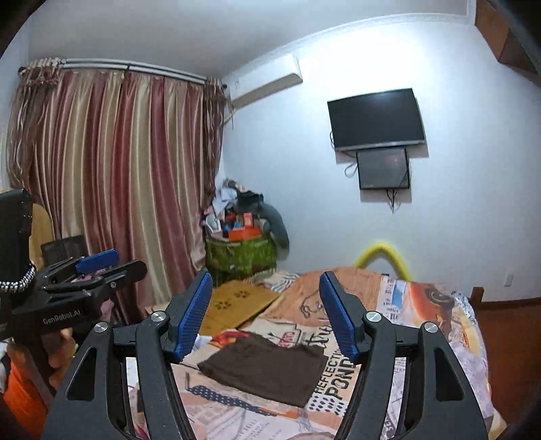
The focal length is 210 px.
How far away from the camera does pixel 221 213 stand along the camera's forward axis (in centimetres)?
203.5

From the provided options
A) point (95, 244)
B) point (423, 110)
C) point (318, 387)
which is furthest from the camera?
point (95, 244)

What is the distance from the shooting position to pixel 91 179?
120.8 centimetres

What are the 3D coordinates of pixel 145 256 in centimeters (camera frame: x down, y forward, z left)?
(25.1, 148.9, 98.0)

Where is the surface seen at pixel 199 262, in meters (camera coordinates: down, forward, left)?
(0.359, 1.905, 0.634)

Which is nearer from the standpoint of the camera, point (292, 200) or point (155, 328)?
point (155, 328)

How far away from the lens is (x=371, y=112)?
124.9 centimetres

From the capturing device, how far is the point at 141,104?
147.3cm

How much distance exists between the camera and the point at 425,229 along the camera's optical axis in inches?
47.96

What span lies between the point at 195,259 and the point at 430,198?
207.4 centimetres

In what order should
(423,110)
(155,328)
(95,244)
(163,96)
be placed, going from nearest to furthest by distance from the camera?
(155,328) → (423,110) → (95,244) → (163,96)

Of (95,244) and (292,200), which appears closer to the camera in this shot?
(95,244)

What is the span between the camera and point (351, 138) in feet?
4.573

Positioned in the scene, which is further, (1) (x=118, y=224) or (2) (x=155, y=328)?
(1) (x=118, y=224)

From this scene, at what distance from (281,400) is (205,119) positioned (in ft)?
8.023

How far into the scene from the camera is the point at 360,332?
0.220ft

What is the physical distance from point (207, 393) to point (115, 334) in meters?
0.405

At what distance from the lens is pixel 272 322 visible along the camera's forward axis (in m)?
0.709

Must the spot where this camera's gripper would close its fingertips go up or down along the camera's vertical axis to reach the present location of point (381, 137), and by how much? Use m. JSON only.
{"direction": "up", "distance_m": 0.673}

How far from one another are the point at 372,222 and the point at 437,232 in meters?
0.551

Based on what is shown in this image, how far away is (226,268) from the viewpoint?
1850 mm

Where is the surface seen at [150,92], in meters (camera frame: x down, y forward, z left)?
(-1.319, 1.528, 1.140)

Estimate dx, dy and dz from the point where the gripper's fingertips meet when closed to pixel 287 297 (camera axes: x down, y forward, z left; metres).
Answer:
(0.277, 0.733, -0.093)

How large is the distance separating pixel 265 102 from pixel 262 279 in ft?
5.625

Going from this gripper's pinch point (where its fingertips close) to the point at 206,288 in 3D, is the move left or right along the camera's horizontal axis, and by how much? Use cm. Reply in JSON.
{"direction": "left", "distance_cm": 3.1}

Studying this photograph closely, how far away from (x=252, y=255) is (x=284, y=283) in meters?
0.649

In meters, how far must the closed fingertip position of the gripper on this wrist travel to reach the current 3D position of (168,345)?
0.077
